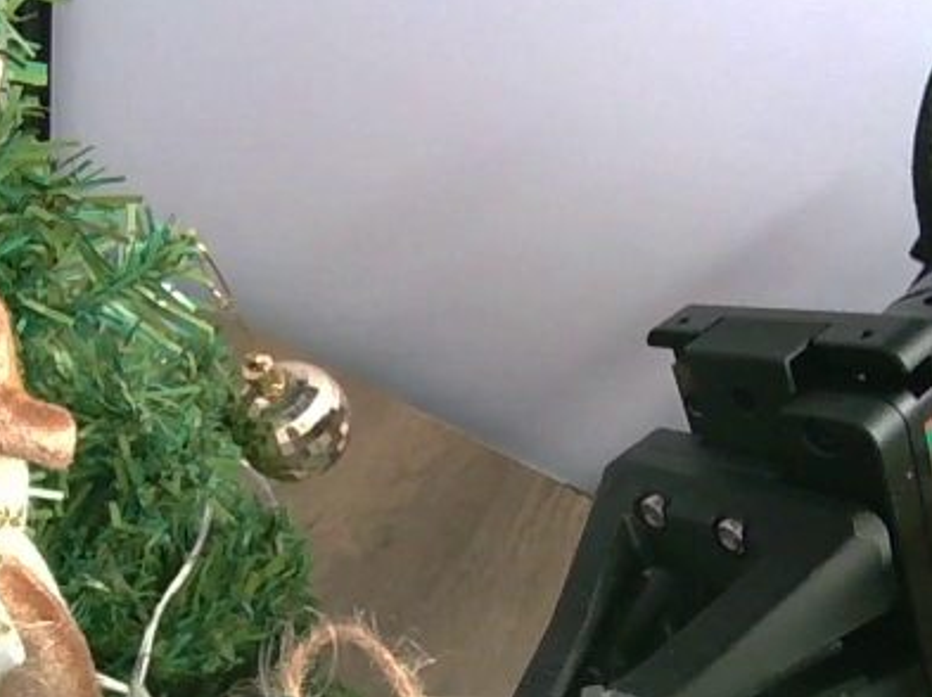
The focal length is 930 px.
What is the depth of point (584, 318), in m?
0.81
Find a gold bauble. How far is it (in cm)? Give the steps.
Location: (292, 401)
Endpoints: (295, 361), (295, 480)
Span in the image = 480 - 361 = 119 px
Actual span ≈ 3.8 cm
Depth = focal length * actual span / span in the image = 930 * 3.8 / 119 = 29.7 cm
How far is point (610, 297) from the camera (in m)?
0.79
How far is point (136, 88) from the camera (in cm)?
88.3
